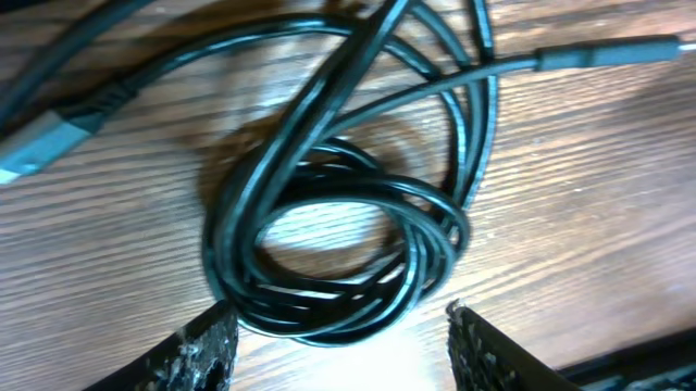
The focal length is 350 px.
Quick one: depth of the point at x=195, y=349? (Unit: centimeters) 7.0
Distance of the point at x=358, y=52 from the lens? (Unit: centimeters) 8.4
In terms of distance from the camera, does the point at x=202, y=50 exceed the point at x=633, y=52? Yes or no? no
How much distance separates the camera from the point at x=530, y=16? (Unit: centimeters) 9.8
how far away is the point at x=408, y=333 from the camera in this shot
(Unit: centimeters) 21.0
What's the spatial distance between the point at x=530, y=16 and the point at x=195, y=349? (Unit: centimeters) 11.8
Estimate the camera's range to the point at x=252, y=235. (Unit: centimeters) 10.9
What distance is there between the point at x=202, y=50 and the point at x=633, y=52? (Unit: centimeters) 12.5
